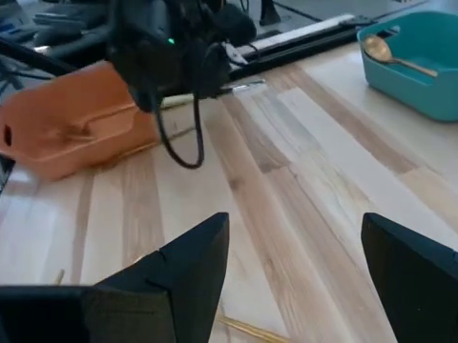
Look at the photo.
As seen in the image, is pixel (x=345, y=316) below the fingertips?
Yes.
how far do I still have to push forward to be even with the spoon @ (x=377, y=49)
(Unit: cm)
41.0 centimetres.
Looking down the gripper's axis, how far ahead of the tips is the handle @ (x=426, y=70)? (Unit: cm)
37.5 centimetres.
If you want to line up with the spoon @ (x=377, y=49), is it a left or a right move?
Right.
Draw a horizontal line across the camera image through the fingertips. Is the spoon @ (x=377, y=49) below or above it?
Above.
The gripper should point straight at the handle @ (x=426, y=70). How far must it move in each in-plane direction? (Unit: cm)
21.7 centimetres right / 3.6 centimetres up.
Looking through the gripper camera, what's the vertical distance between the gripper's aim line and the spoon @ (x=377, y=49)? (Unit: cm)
6.6 centimetres up.
